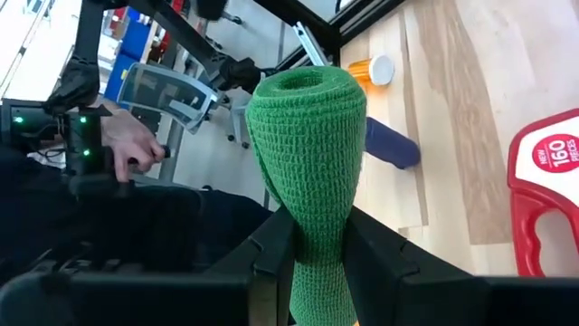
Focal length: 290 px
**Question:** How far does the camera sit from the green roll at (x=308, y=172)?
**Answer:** 80 mm

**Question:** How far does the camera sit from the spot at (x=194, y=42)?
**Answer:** 672 mm

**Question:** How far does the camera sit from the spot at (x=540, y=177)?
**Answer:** 216 mm

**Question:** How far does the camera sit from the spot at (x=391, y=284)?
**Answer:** 62 mm

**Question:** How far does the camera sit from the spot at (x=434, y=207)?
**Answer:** 359 mm

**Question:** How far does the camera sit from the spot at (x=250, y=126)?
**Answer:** 84 mm

